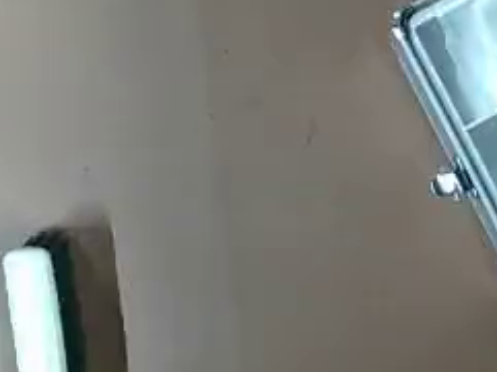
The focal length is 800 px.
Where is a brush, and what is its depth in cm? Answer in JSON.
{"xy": [38, 329], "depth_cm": 64.4}
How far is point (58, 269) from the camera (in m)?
0.684
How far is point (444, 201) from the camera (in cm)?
67.7
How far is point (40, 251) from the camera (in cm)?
63.7
